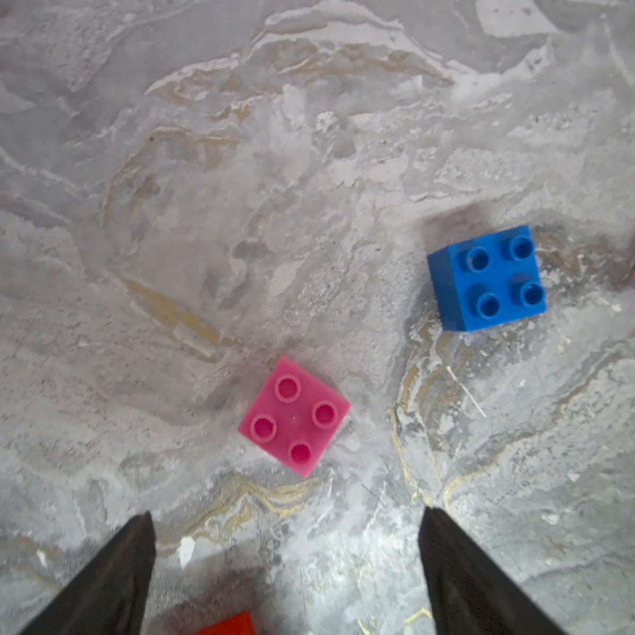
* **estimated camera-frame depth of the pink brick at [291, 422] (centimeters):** 13
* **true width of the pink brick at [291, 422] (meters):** 0.03
